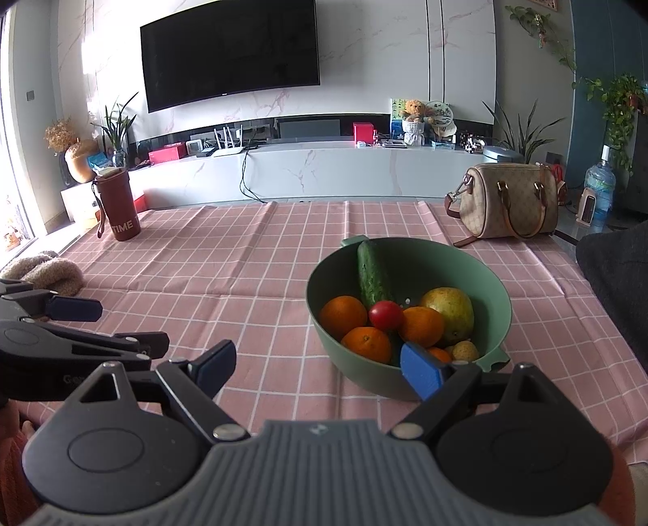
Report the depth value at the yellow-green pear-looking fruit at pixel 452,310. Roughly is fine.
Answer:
around 27 centimetres
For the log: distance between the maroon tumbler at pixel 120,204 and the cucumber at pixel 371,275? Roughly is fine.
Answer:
around 56 centimetres
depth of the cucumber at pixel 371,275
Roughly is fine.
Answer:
around 30 centimetres
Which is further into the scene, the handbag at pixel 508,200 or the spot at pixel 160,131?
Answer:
the spot at pixel 160,131
